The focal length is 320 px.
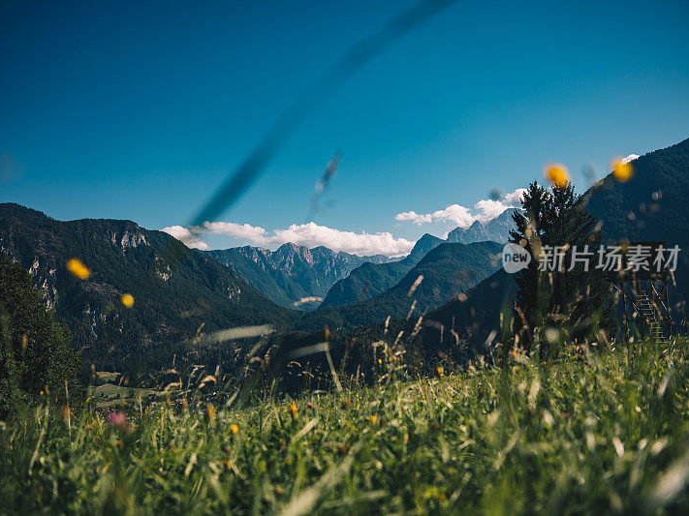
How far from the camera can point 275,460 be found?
209 centimetres

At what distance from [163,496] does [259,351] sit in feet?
9.38

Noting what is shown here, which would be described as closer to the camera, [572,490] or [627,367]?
[572,490]

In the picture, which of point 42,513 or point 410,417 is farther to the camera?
point 410,417

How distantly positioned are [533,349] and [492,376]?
582mm

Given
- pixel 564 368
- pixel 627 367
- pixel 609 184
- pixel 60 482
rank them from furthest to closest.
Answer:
pixel 609 184, pixel 564 368, pixel 627 367, pixel 60 482

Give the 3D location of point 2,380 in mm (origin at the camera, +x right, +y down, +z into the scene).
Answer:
(-17855, 6436, 15485)

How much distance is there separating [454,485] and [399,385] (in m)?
2.41

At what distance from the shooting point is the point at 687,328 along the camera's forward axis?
6365 millimetres

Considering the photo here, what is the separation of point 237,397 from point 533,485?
3.10 meters

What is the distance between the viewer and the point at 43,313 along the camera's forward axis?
65.6 ft

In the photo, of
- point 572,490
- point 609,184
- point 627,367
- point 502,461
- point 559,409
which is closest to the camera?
point 572,490

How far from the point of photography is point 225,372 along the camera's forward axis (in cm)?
460

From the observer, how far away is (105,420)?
403 centimetres

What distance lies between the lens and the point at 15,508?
1703 mm

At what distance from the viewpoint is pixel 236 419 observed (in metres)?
3.15

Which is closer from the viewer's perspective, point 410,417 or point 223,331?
point 410,417

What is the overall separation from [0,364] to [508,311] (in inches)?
973

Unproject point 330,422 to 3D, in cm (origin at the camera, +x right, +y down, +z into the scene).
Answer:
(-13, 146, 279)

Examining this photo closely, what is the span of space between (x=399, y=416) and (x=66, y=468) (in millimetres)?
2396

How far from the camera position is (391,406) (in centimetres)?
296

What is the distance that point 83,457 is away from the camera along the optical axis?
207cm

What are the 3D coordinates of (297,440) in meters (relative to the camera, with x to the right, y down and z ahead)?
(-0.35, 1.31, 2.23)
